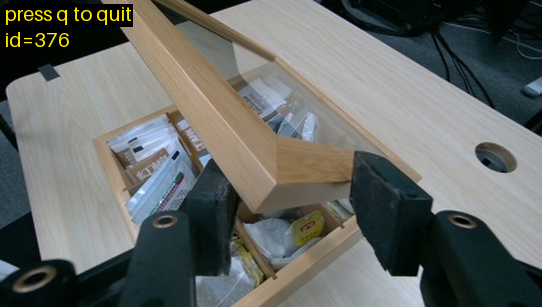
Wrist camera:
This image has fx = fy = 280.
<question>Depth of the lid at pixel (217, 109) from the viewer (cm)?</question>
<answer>About 8.6cm.</answer>
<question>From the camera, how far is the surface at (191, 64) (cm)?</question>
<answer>About 10.5cm.</answer>
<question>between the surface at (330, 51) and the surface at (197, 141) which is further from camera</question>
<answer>The surface at (330, 51).</answer>
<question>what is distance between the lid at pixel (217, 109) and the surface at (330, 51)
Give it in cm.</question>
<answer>About 46.9cm.</answer>
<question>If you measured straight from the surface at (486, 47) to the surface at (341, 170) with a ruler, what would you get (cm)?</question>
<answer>About 199.7cm.</answer>
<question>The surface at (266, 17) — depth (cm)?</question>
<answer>About 57.8cm.</answer>
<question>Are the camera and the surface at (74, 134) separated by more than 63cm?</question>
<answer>No.</answer>
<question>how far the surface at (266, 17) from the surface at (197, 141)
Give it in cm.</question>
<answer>About 38.2cm.</answer>
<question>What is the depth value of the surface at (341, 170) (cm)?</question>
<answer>About 11.6cm.</answer>
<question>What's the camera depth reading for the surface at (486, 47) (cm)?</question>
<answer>About 158.2cm.</answer>
